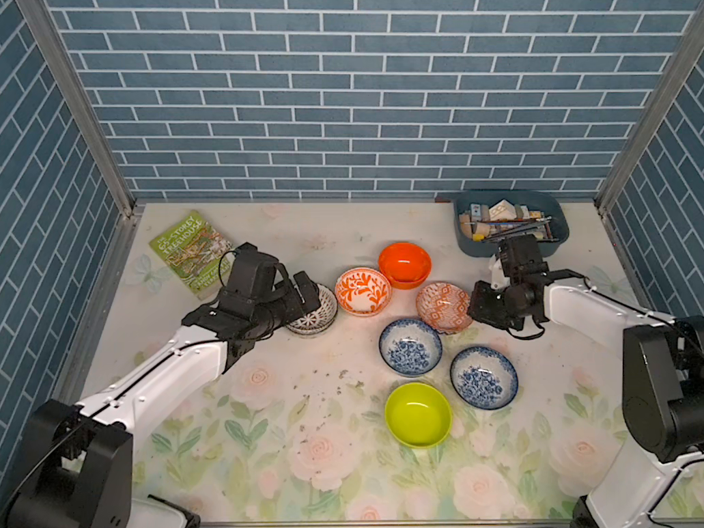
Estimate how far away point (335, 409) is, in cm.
90.5
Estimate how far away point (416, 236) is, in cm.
116.7
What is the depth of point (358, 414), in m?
0.90
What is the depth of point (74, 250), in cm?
103.6
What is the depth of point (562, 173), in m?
1.21
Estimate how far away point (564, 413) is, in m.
0.90
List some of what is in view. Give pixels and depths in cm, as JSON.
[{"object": "lime green bowl", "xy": [420, 415], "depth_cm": 89.3}, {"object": "plain orange bowl", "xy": [403, 265], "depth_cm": 108.0}]
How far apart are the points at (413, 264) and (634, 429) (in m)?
0.58
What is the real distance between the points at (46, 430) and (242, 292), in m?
0.28
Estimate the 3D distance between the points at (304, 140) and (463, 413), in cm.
66.1
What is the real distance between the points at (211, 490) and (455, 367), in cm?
46.2
